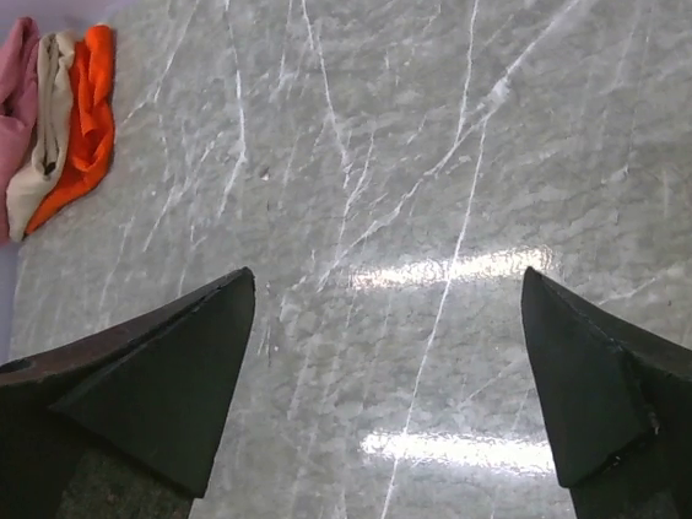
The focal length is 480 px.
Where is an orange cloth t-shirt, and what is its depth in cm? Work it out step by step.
Location: (91, 134)
Edges: (65, 204), (112, 32)
Span in the image = sqrt((112 - 65)^2 + (204 - 32)^2) = 178 px
Physical span: about 23.2 cm
Distance from the camera = focal length * physical span / span in the image = 480 * 23.2 / 178 = 62.6 cm
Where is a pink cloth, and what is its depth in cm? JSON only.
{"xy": [20, 48], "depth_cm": 59.5}
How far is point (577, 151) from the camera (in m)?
0.313
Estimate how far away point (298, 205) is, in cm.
42.8
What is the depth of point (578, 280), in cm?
30.1
